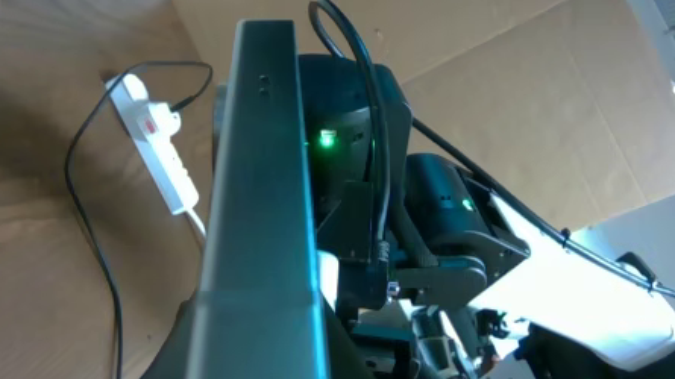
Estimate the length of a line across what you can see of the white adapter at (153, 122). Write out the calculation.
Physical size ≈ 20.6 cm
Endpoints: (128, 74), (196, 204)
Size in pixels = sqrt((196 - 128)^2 + (204 - 74)^2) = 147 px
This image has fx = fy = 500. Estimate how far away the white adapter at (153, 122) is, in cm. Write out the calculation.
Distance from the camera = focal length * physical size / size in pixels = 500 * 20.6 / 147 = 70.1 cm
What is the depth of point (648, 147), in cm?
87.1
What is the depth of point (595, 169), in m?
0.895
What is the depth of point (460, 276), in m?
0.255
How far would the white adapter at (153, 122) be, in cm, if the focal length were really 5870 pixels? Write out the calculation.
Distance from the camera = focal length * physical size / size in pixels = 5870 * 20.6 / 147 = 822.6 cm
